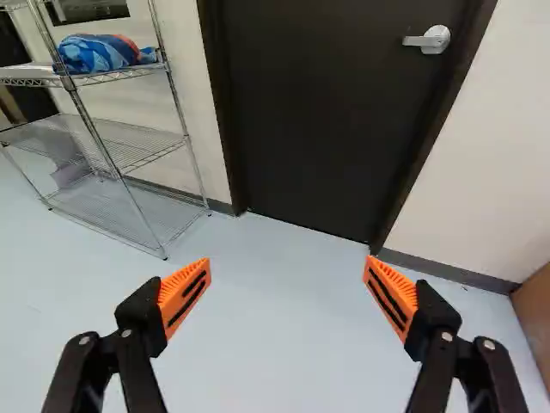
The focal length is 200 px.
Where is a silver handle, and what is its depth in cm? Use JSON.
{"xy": [434, 42], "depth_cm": 64.2}
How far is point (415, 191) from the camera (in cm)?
93.7
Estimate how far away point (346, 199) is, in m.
1.17
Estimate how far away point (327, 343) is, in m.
0.89
